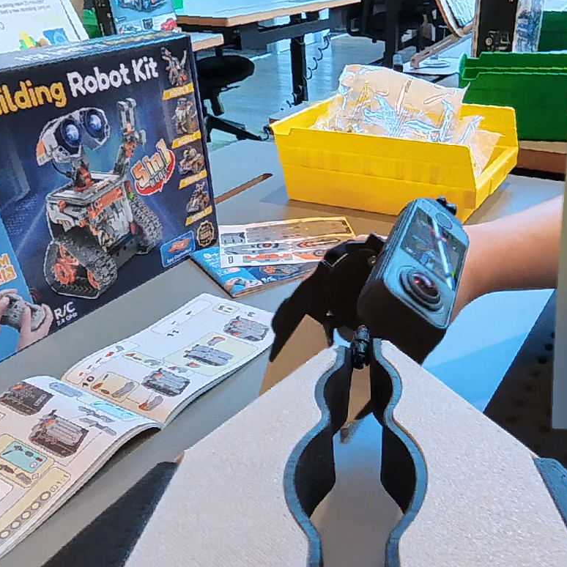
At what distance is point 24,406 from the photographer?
477 mm

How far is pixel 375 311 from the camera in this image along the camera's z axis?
27.4cm

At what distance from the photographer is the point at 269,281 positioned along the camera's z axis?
0.670m

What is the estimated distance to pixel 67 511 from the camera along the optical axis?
1.300 feet

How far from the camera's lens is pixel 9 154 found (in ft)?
1.816
